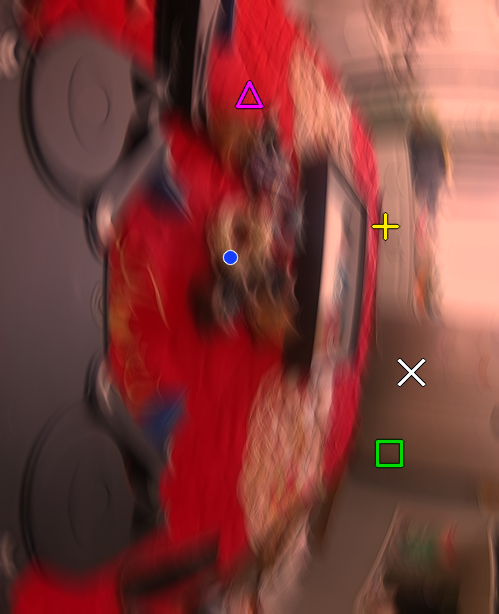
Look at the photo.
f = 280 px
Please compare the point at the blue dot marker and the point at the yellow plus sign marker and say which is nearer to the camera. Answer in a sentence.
From the camera's viewpoint, the closer of the point at the blue dot marker and the point at the yellow plus sign marker is the point at the blue dot marker.
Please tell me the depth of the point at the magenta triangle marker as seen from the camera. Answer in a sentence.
The distance from the camera to the point at the magenta triangle marker is 0.26 m.
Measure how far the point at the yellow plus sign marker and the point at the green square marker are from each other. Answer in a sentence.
The 3D distance between the point at the yellow plus sign marker and the point at the green square marker comes to 1.46 m.
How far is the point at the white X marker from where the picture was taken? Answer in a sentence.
The camera depth at the point at the white X marker is 1.31 m.
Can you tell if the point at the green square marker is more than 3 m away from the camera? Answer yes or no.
No.
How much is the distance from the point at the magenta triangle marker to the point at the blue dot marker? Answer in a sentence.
The point at the magenta triangle marker and the point at the blue dot marker are 0.20 m apart.
